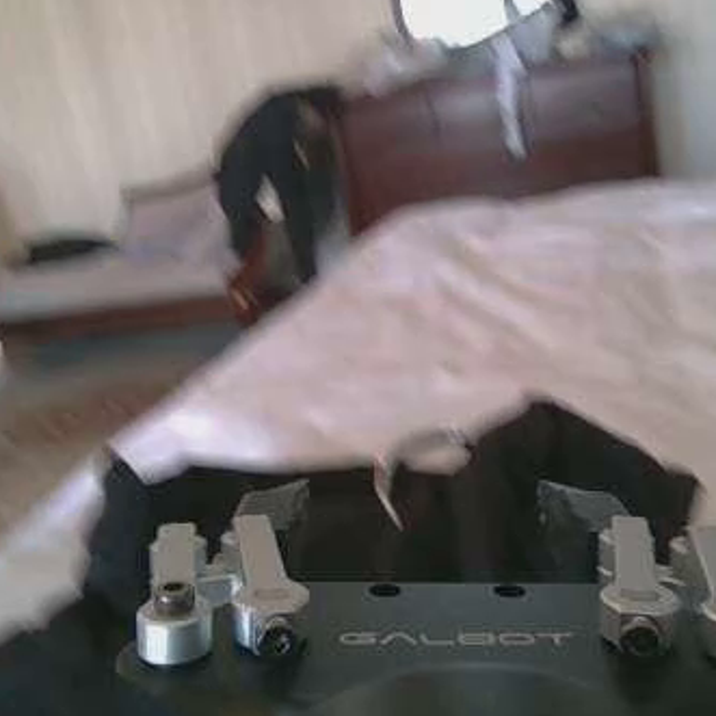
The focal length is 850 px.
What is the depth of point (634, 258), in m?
1.08
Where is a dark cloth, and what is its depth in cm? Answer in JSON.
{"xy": [269, 148], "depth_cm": 290.2}
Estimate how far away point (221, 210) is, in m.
3.27
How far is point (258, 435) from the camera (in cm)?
69.8
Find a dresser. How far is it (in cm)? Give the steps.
Location: (427, 141)
Opposite edges: (340, 166), (648, 107)
Size in pixels = √((648 - 340)² + (166 - 107)²) = 314 px
Actual size ≈ 113.4 cm
Distance = focal length · actual size / size in pixels = 850 · 113.4 / 314 = 307.0 cm
